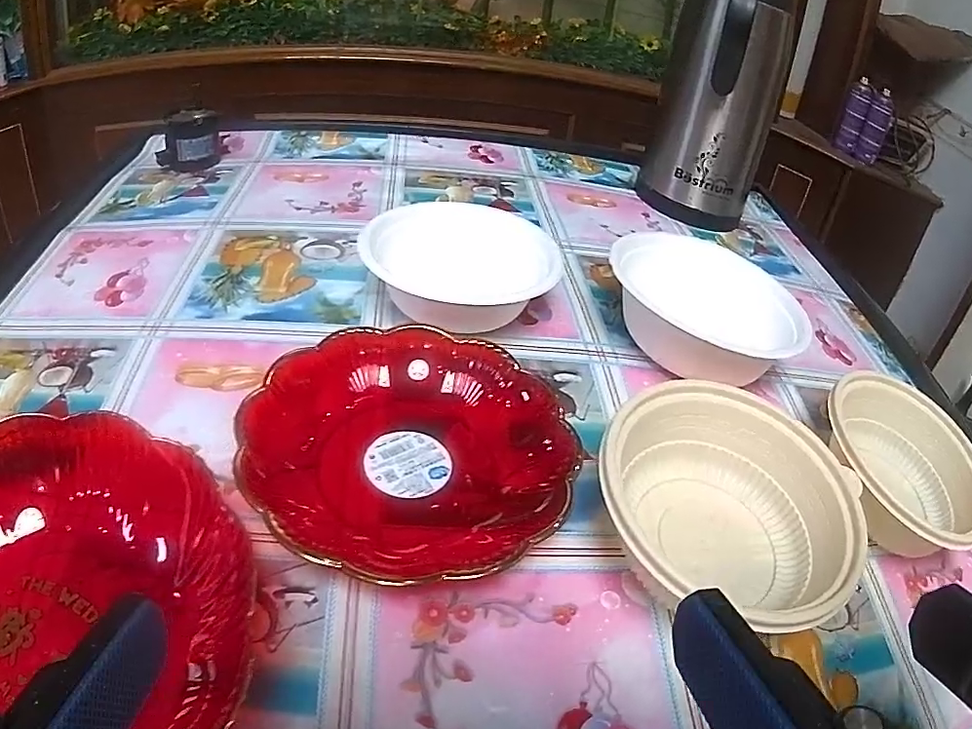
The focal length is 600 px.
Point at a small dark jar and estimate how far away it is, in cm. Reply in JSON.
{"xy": [190, 136], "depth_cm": 53.3}
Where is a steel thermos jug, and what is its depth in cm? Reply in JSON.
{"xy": [717, 93], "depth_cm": 45.2}
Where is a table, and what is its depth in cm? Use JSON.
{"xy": [487, 716], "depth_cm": 21.3}
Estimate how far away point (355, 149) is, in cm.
60.8
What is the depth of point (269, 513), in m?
0.247
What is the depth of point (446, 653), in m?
0.233
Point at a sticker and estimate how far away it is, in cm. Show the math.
Pixel: (409, 453)
Endpoints: (362, 465), (452, 465)
Span in pixels = 452 - 362 = 90 px
True span ≈ 4.6 cm
Depth = focal length * true span / span in pixels = 600 * 4.6 / 90 = 30.7 cm
